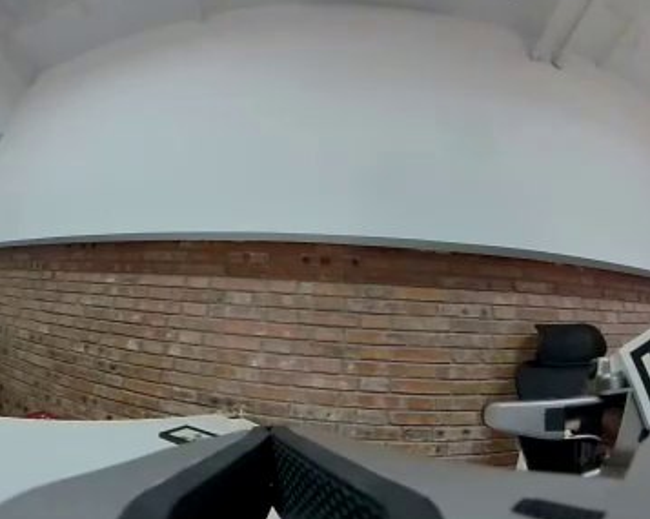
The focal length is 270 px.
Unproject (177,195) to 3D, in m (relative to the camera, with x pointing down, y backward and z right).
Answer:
(-0.279, -1.021, -0.600)

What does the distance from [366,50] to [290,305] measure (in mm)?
1368

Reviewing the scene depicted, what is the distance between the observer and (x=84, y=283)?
102.9 cm

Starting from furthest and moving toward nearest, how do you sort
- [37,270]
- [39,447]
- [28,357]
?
[37,270]
[28,357]
[39,447]

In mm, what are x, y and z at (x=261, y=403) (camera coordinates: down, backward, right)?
(539, -922, -222)

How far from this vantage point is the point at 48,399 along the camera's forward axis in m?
0.825

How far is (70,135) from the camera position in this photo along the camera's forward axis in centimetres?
114.4

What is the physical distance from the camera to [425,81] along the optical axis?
1.246 metres

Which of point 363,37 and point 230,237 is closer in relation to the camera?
point 230,237

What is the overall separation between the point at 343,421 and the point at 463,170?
3.548 feet

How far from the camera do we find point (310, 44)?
1.321 meters

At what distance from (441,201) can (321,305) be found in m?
0.606

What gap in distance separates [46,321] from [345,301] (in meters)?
1.529

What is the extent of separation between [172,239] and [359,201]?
0.776 m

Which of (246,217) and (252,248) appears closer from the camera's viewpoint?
(246,217)

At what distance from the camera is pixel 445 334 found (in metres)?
1.035

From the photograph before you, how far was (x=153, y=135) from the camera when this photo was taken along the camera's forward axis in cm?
112.0

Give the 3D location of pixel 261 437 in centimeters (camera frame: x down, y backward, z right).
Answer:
(7.1, -9.3, -2.3)

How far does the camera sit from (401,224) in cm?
101.3

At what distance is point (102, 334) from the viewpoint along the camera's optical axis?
95.8 centimetres

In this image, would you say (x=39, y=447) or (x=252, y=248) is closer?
(x=39, y=447)

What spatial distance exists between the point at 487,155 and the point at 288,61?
104.4 centimetres

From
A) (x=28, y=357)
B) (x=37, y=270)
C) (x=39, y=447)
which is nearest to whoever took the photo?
(x=39, y=447)
